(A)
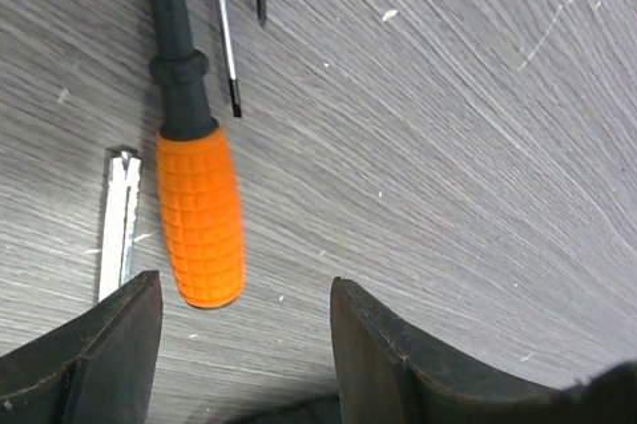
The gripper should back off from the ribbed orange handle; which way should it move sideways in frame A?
Right.
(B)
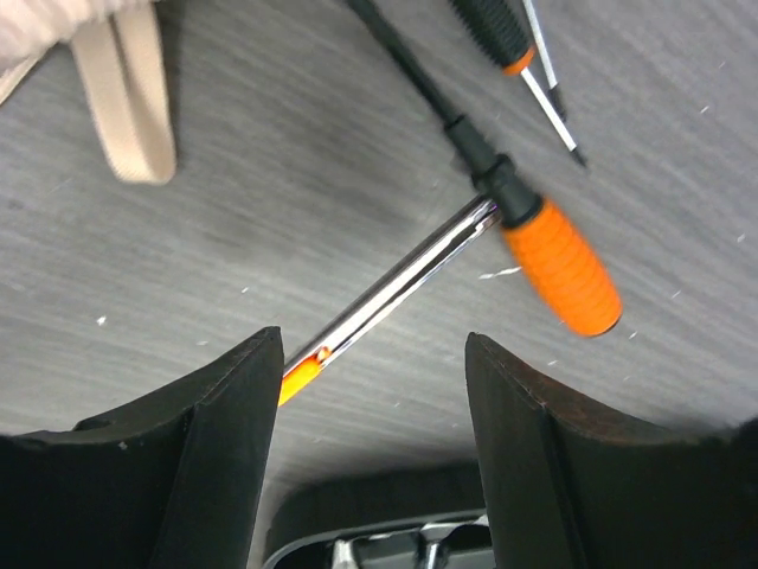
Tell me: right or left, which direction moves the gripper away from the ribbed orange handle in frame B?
Left.
